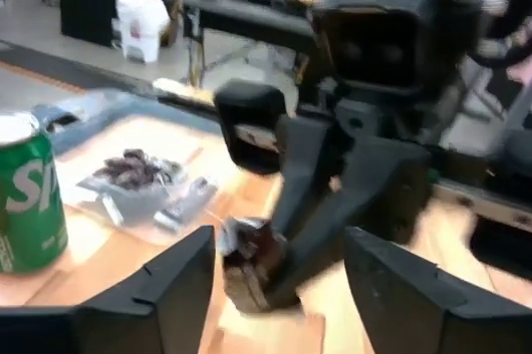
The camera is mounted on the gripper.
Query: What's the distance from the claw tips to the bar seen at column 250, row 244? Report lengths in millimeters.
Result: 10 millimetres
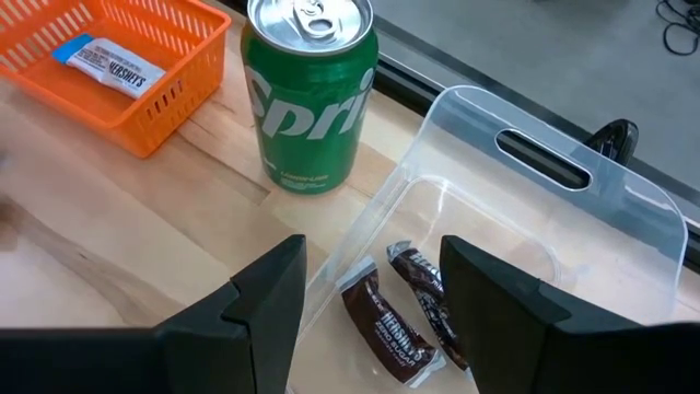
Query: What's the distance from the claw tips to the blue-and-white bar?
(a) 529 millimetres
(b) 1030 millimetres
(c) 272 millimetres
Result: c
